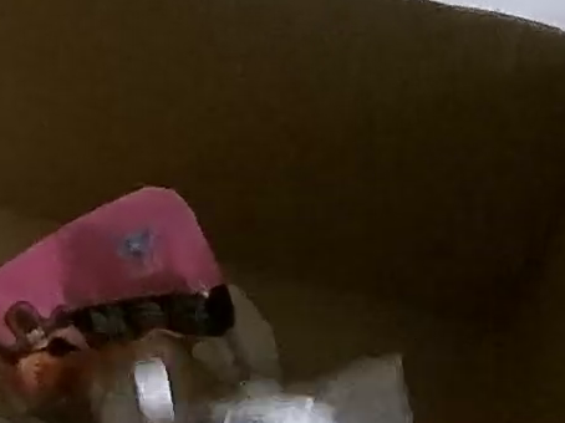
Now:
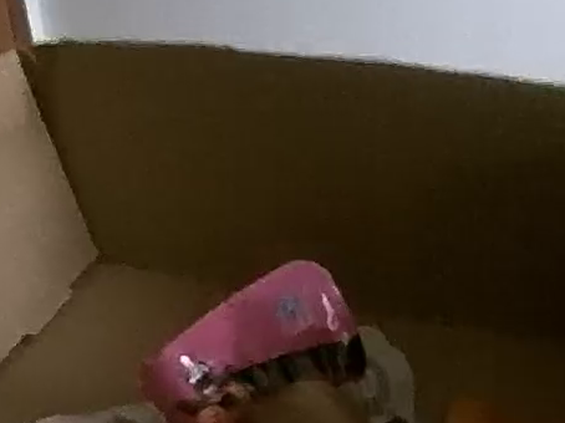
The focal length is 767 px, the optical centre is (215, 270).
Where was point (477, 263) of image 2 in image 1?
[369, 214]
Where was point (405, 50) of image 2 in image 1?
out of view
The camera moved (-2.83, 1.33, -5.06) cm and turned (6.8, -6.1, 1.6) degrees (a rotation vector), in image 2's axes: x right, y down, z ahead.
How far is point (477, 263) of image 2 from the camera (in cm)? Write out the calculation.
In image 1: (369, 214)
Lens distortion: too large to triangulate
Depth by eye ~ 31.6 cm
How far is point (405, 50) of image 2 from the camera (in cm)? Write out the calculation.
In image 1: out of view, so can't triangulate
Depth by eye ~ 180.2 cm
